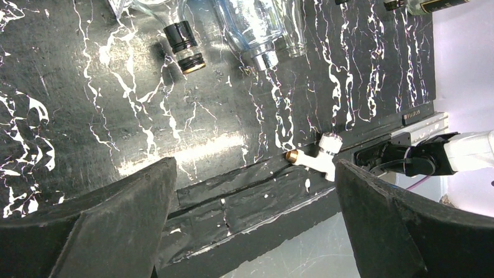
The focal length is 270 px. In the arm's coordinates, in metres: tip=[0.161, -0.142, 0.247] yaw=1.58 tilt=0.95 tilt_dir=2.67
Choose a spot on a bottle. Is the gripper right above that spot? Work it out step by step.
Bottle: at (247, 13)
Going straight down, the gripper lands at: (158, 134)
Offset right in the image ≈ 0.091 m
Offset up in the image ≈ 0.148 m
Image right, in the arm's axes = (cos(yaw), sin(yaw)) = (cos(1.58), sin(1.58)) = (-0.009, 1.000)
Image up, in the arm's axes = (-sin(yaw), cos(yaw)) = (-1.000, -0.009)
Move = offset right × image right + offset up × image up = 0.091 × (-0.009, 1.000) + 0.148 × (-1.000, -0.009) = (-0.149, 0.090) m
Target = tip + move = (0.161, -0.142) + (-0.149, 0.090) = (0.012, -0.052) m
Length of the move = √((-0.149)² + 0.090²) = 0.174 m
Lined up (within 0.02 m)? 0.174 ≥ 0.02, so no
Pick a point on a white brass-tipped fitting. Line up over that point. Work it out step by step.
White brass-tipped fitting: at (330, 144)
Going straight down, the gripper lands at: (158, 134)
Offset right in the image ≈ 0.288 m
Offset up in the image ≈ -0.028 m
Image right, in the arm's axes = (cos(yaw), sin(yaw)) = (cos(1.58), sin(1.58)) = (-0.009, 1.000)
Image up, in the arm's axes = (-sin(yaw), cos(yaw)) = (-1.000, -0.009)
Move = offset right × image right + offset up × image up = 0.288 × (-0.009, 1.000) + (-0.028) × (-1.000, -0.009) = (0.025, 0.288) m
Target = tip + move = (0.161, -0.142) + (0.025, 0.288) = (0.186, 0.146) m
Length of the move = √(0.025² + 0.288²) = 0.289 m
Already lined up (within 0.02 m)? 0.289 ≥ 0.02, so no
